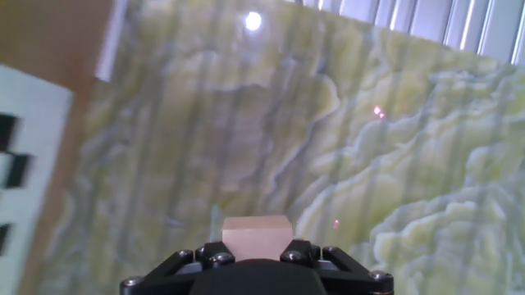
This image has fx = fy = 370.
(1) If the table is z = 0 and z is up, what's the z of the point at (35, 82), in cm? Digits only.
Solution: 9.4
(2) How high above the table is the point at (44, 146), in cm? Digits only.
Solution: 5.8
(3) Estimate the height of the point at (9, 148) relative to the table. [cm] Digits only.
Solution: 10.2
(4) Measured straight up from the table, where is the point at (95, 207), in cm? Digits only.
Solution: 0.0
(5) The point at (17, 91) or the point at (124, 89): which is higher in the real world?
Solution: point at (17, 91)
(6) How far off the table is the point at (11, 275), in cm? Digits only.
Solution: 5.0
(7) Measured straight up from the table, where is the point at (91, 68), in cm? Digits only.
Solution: 1.7
